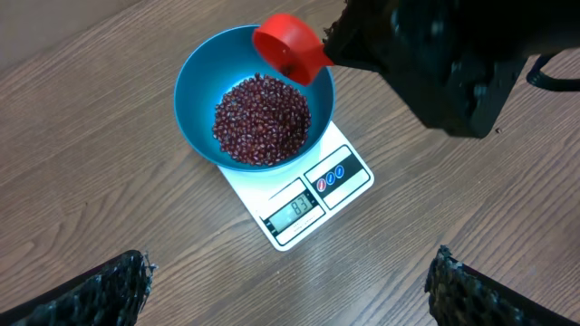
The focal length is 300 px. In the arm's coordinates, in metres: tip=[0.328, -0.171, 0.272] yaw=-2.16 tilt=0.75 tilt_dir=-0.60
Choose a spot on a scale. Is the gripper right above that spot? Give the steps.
Scale: at (308, 204)
Spot straight below the gripper: (287, 256)
Offset right in the picture ≈ 0.025 m
Offset up in the picture ≈ 0.061 m
Picture right, in the arm's axes = (cos(yaw), sin(yaw)) = (cos(-2.16), sin(-2.16)) = (-0.556, -0.831)
Picture up, in the arm's axes = (-sin(yaw), cos(yaw)) = (0.831, -0.556)
Move = offset right · picture right + offset up · picture up = 0.025 · (-0.556, -0.831) + 0.061 · (0.831, -0.556) = (0.037, -0.055) m
New position = tip + move = (0.328, -0.171) + (0.037, -0.055) = (0.365, -0.226) m
Length of the move = √(0.037² + (-0.055)²) = 0.066 m
Lined up (within 0.02 m)? 0.066 ≥ 0.02, so no
